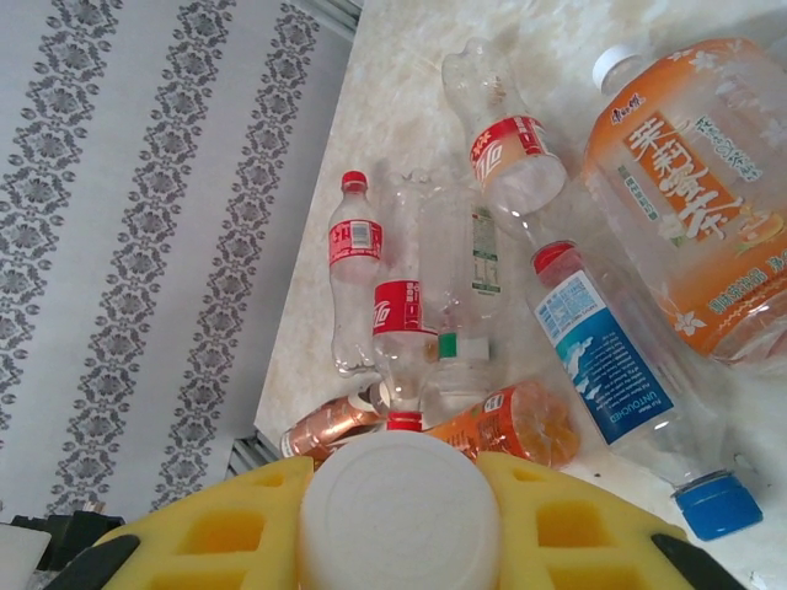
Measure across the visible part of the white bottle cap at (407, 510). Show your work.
Actual span ~ 2.8 cm
Edges: (301, 510), (497, 510)
Apparent span = 497 - 301 = 196 px
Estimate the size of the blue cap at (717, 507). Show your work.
Actual span ~ 3.0 cm
Edges: (686, 521), (749, 494)
Apparent span = sqrt((749 - 686)**2 + (521 - 494)**2) = 69 px
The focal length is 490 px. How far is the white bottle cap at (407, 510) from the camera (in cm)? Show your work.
Depth = focal length * actual span / apparent span = 490 * 2.8 / 196 = 7.0 cm
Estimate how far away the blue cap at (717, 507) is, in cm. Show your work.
Depth = focal length * actual span / apparent span = 490 * 3.0 / 69 = 21.3 cm
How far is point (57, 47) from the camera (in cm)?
60.4
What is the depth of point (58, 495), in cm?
66.2
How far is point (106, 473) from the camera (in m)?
0.694
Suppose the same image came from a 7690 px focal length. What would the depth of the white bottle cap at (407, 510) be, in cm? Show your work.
Depth = focal length * actual span / apparent span = 7690 * 2.8 / 196 = 109.9 cm
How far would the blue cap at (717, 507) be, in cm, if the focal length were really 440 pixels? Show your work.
Depth = focal length * actual span / apparent span = 440 * 3.0 / 69 = 19.1 cm
